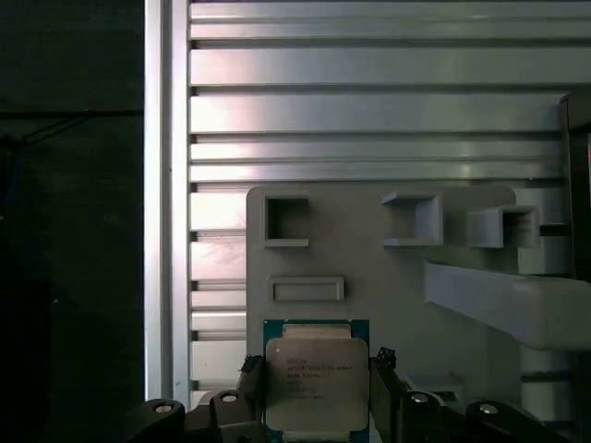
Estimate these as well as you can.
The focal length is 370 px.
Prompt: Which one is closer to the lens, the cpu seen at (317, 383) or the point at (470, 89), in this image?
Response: The cpu seen at (317, 383).

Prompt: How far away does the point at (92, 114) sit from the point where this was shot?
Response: 104.9 cm.

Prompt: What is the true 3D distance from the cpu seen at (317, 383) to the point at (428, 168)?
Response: 21.2 cm.

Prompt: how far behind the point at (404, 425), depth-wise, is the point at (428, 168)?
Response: 20.3 cm.

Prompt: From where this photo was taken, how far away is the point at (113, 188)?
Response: 113.6 cm.

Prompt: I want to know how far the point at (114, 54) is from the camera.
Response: 115.1 cm.

